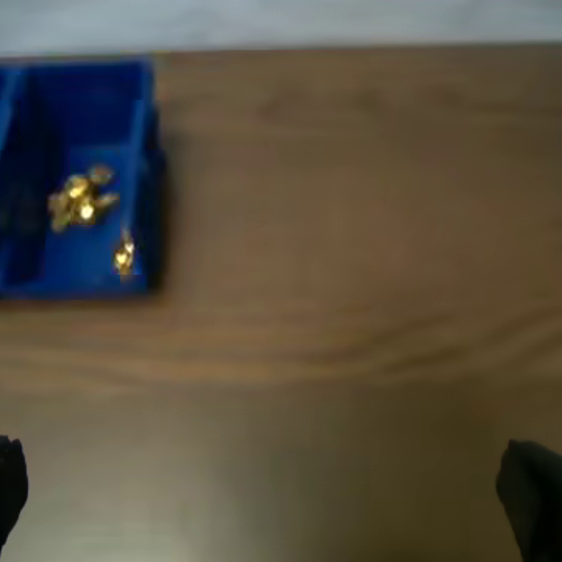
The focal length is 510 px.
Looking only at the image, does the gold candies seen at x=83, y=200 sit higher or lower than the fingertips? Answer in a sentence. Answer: The gold candies seen at x=83, y=200 is higher in the image.
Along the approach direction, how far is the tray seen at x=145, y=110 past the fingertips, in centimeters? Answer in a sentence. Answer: That'd be 28.2 cm.
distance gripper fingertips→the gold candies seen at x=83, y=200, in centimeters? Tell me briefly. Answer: Roughly 34.1 cm.
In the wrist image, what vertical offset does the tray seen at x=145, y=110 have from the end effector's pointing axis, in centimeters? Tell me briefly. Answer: Roughly 1.6 cm up.
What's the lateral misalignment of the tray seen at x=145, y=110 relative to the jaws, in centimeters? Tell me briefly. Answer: 8.7 cm to the left or so.
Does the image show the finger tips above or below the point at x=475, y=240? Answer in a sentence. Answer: The finger tips appear below the point at x=475, y=240 in the image.
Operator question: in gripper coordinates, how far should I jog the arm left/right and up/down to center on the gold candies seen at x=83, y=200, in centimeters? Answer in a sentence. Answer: It's 14.8 cm to the left and 5.5 cm down.
